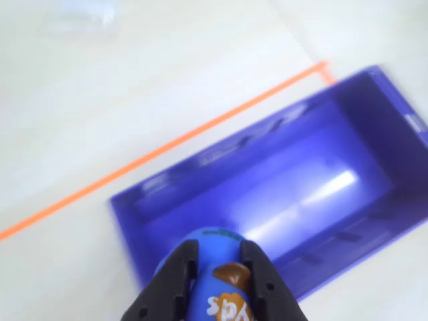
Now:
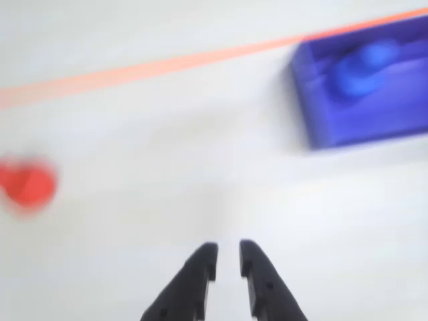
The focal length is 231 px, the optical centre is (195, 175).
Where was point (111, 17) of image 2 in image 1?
out of view
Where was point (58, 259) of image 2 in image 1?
out of view
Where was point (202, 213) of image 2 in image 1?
out of view
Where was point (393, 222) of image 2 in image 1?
out of view
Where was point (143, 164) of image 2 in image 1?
out of view
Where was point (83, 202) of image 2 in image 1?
out of view
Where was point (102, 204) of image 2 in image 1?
out of view
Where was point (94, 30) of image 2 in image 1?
out of view
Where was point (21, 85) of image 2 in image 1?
out of view
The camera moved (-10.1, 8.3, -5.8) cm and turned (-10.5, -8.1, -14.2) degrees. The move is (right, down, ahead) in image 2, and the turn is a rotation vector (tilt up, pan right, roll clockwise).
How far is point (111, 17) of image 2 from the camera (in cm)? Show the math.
Match in image 1: out of view, so can't triangulate
Depth ≈ 31.5 cm
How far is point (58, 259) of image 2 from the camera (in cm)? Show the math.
Match in image 1: out of view, so can't triangulate
Depth ≈ 25.1 cm
